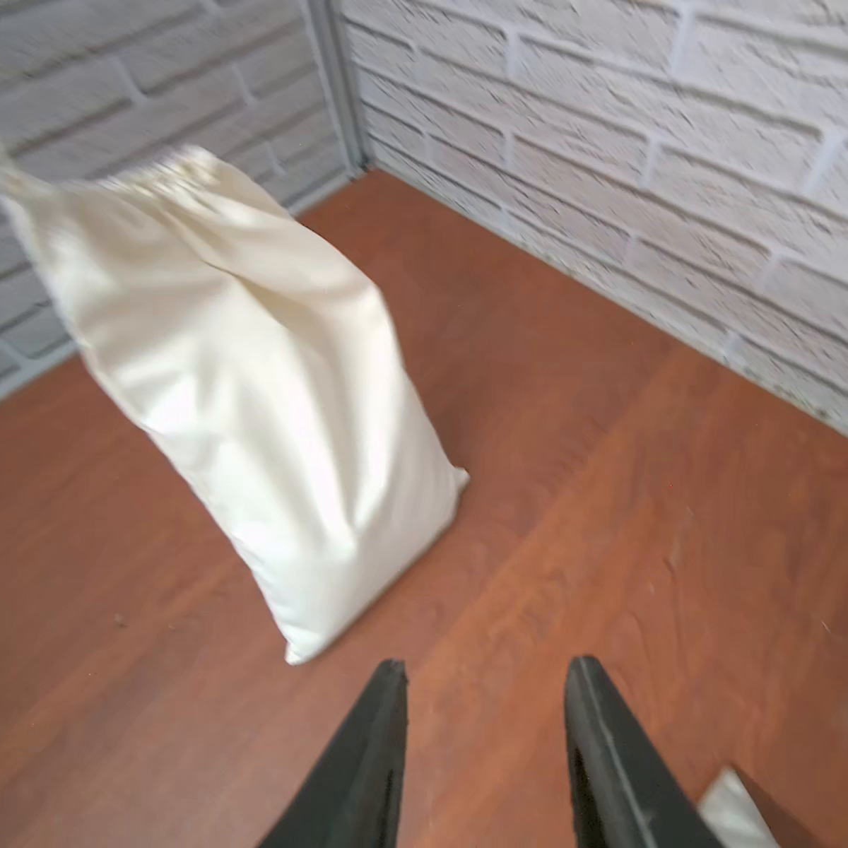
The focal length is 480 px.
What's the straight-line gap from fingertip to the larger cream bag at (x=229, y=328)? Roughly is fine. 24 centimeters.
